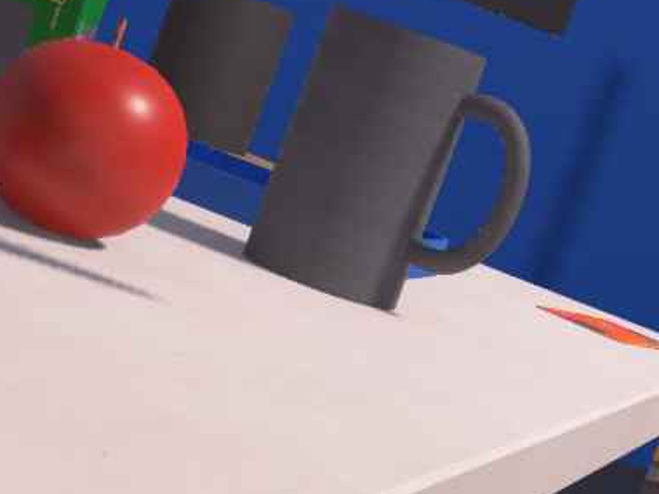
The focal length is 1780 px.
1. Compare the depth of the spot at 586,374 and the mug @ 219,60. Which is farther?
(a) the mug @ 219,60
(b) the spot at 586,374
a
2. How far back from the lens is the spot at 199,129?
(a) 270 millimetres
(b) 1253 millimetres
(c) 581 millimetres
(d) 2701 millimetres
b
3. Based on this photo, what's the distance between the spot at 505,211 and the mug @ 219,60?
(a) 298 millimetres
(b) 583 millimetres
b
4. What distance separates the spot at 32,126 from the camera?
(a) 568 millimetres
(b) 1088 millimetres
a
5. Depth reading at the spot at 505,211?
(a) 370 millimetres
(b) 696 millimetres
b
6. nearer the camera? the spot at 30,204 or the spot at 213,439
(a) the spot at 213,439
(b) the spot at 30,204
a
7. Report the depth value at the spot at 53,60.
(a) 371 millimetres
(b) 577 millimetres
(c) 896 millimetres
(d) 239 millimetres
b
